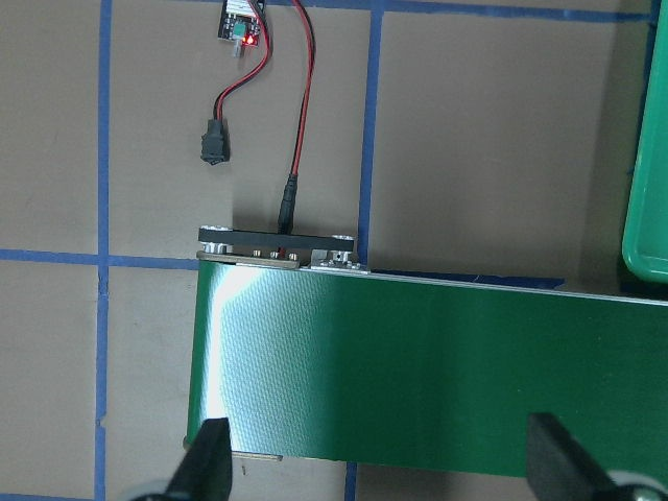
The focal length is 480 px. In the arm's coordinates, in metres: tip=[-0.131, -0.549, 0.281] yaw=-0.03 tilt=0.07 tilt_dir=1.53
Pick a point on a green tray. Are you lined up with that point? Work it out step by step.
Green tray: at (645, 232)
Where the gripper would land: (355, 316)
Offset right in the image ≈ 0.263 m
Offset up in the image ≈ 0.059 m
Image right, in the arm's axes = (cos(yaw), sin(yaw)) = (cos(-0.03), sin(-0.03)) = (1.000, -0.030)
Image up, in the arm's axes = (-sin(yaw), cos(yaw)) = (0.030, 1.000)
Move = offset right × image right + offset up × image up = 0.263 × (1.000, -0.030) + 0.059 × (0.030, 1.000) = (0.265, 0.051) m
Goal = tip + move = (-0.131, -0.549) + (0.265, 0.051) = (0.134, -0.498) m
Length of the move = √(0.265² + 0.051²) = 0.270 m
Lined up (within 0.02 m)? 0.270 ≥ 0.02, so no
